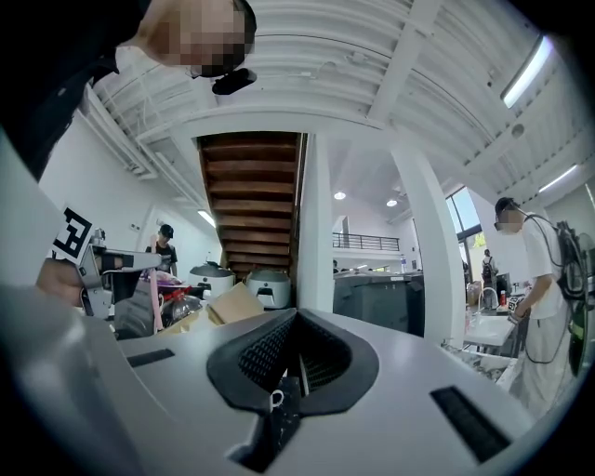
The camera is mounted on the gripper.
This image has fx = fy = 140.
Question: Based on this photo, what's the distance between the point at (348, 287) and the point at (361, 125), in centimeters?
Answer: It's about 145.8 centimeters.

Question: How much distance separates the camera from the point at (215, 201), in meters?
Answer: The camera is 1.847 meters from the point at (215, 201).

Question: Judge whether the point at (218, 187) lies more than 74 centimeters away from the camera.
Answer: Yes.

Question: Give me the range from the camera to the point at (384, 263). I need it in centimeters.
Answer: Depth: 649.0 centimeters.

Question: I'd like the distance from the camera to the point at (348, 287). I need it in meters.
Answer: Estimated at 0.882 meters.

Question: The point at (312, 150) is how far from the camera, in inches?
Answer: Maybe 51.3 inches.

